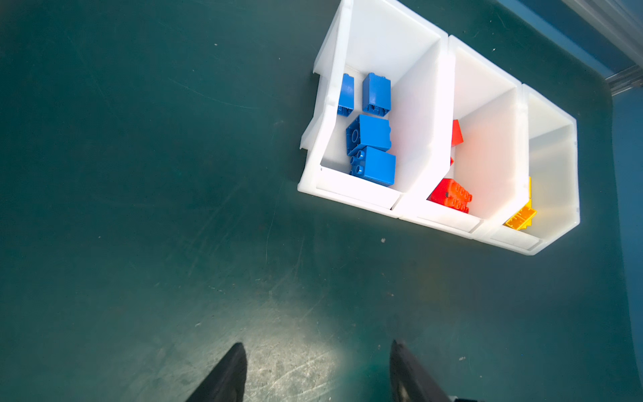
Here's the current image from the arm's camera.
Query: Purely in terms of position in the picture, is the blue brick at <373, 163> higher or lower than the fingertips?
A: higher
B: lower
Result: A: higher
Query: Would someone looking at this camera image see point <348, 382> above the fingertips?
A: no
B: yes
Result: A: no
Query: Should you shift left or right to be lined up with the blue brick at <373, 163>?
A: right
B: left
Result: A: right
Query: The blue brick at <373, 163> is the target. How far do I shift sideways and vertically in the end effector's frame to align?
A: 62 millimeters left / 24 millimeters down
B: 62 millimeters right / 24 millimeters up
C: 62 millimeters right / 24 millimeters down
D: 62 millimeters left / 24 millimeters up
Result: B: 62 millimeters right / 24 millimeters up
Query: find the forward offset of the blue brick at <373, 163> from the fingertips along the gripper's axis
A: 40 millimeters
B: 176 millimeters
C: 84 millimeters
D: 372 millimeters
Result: B: 176 millimeters
